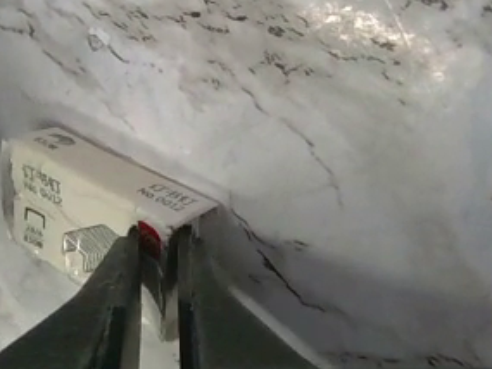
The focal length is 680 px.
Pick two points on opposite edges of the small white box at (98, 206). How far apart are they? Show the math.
True size ≈ 3.3 cm
Edge pixels: (67, 273), (121, 157)
Size in the image = sqrt((121 - 67)^2 + (273 - 157)^2) = 128 px
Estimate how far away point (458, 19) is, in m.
0.102
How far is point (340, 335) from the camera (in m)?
0.136
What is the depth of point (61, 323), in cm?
9.5
